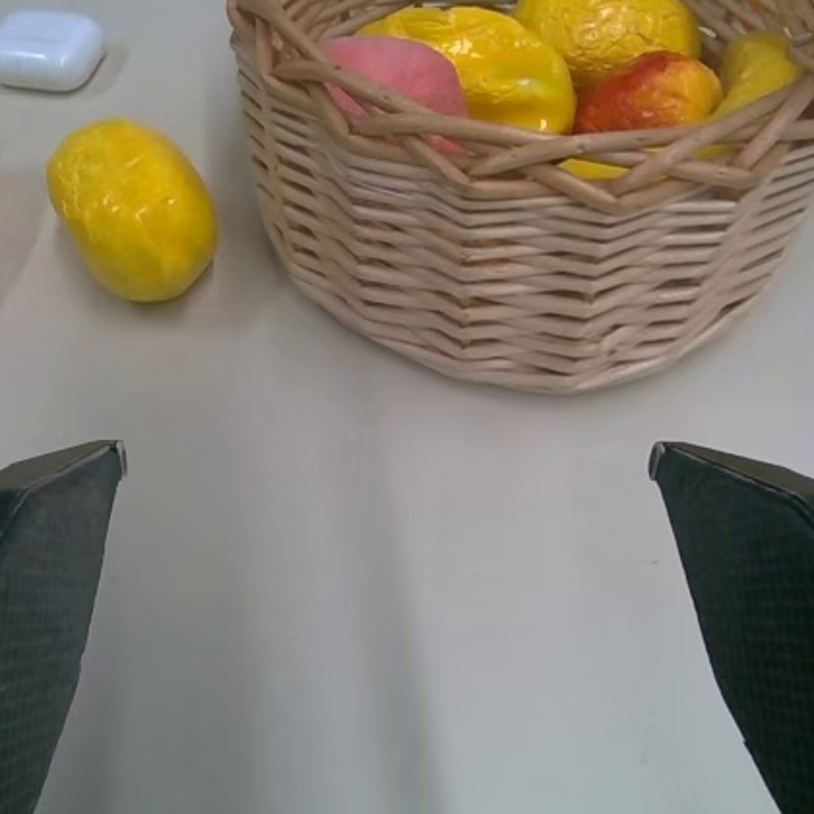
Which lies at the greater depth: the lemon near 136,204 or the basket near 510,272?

The lemon, by depth.

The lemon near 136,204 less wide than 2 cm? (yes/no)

no

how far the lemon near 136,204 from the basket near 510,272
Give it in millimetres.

Straight line: 124 mm.

